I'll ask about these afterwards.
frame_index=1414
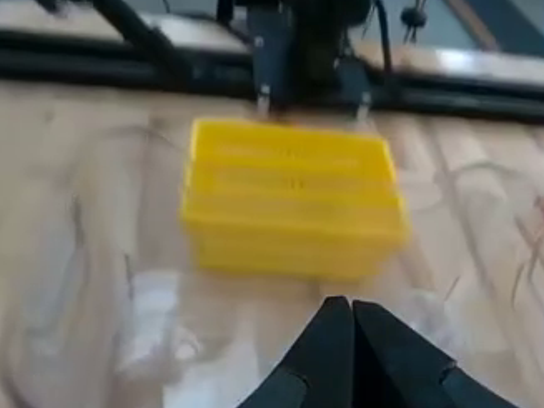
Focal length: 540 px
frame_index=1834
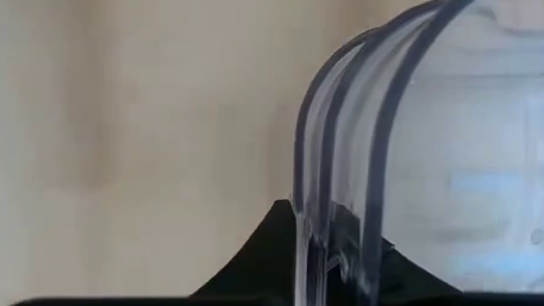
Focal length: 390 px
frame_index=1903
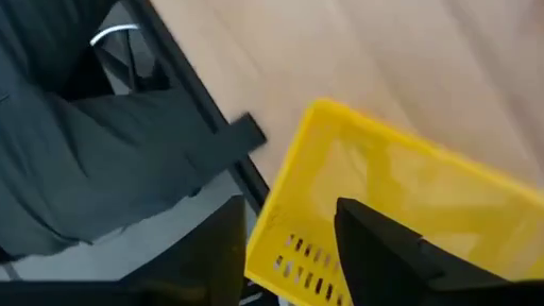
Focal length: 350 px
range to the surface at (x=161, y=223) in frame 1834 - 198mm
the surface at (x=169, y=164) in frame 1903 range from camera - 400mm
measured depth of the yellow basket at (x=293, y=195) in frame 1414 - 404mm
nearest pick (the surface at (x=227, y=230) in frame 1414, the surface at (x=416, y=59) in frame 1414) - the surface at (x=227, y=230) in frame 1414
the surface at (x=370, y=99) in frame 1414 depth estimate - 573mm
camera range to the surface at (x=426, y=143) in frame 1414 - 561mm
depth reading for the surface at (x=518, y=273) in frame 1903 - 216mm
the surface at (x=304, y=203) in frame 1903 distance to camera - 240mm
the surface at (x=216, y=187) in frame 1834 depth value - 201mm
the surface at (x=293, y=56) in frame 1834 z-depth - 201mm
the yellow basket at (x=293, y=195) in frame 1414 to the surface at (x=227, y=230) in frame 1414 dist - 68mm
